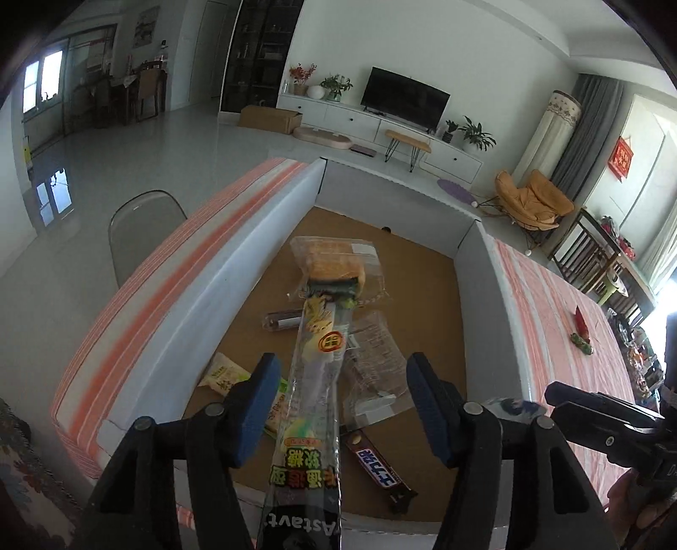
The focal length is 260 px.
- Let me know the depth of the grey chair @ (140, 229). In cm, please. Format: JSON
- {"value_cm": 56.5}
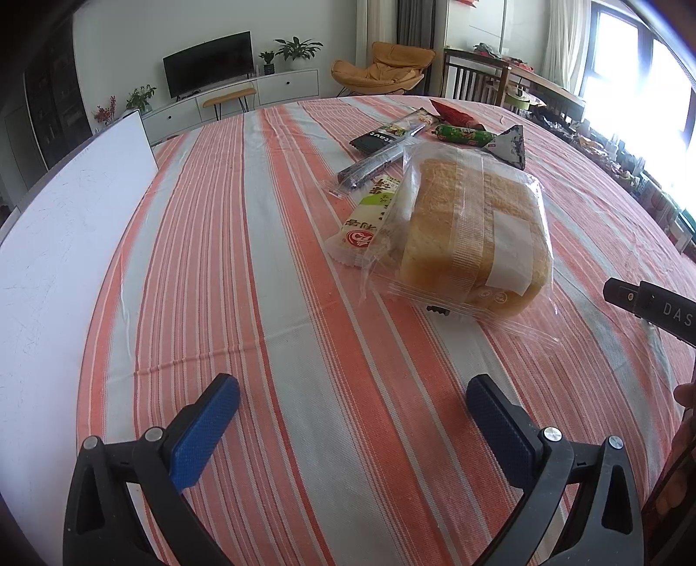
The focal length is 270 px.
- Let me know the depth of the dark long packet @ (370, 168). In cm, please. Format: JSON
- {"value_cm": 20.6}
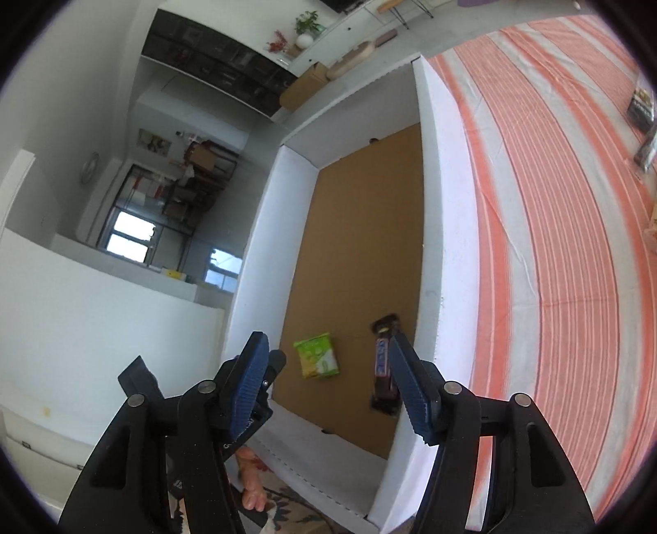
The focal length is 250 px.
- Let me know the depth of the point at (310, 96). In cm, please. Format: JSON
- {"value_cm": 227.1}
